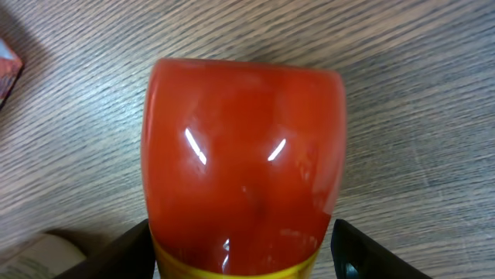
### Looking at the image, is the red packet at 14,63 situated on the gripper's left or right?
left

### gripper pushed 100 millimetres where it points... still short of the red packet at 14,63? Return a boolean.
False

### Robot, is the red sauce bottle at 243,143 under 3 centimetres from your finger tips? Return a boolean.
False

